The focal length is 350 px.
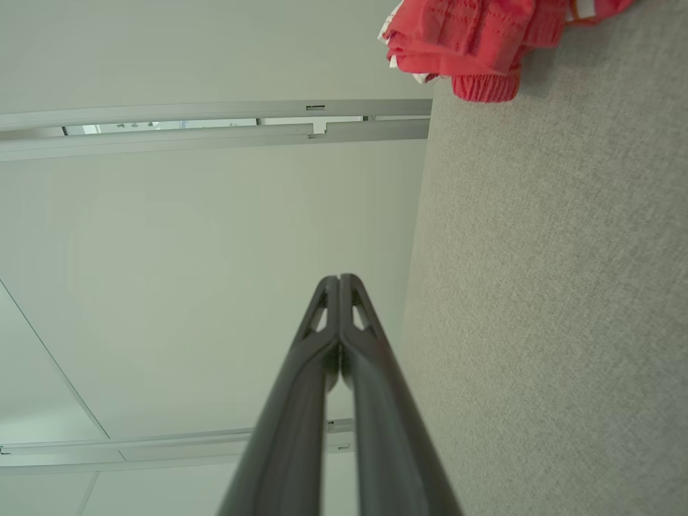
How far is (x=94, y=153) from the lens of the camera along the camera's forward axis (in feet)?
2.095

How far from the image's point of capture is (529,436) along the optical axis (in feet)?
0.732

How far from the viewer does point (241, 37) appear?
1.919 feet

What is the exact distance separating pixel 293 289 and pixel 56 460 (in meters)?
1.087

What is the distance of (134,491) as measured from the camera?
1.097 m

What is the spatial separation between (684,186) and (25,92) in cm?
85.3

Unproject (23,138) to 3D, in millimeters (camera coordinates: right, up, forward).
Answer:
(-576, 215, 594)

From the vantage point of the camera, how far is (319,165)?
0.724 m

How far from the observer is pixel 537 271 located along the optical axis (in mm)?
206

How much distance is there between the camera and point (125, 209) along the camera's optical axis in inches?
27.94

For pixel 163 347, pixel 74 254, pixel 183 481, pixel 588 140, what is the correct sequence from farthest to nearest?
1. pixel 183 481
2. pixel 163 347
3. pixel 74 254
4. pixel 588 140

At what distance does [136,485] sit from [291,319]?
81.2 cm

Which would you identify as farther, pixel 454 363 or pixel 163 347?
pixel 163 347

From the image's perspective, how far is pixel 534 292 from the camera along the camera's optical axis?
209mm

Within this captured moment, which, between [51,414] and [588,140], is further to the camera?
[51,414]

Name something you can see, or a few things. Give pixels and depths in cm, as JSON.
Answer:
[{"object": "red cloth", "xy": [479, 35], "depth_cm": 15.2}]

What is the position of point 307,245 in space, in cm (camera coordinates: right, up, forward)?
(-8.3, 2.9, 82.0)

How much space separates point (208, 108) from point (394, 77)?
0.348 meters
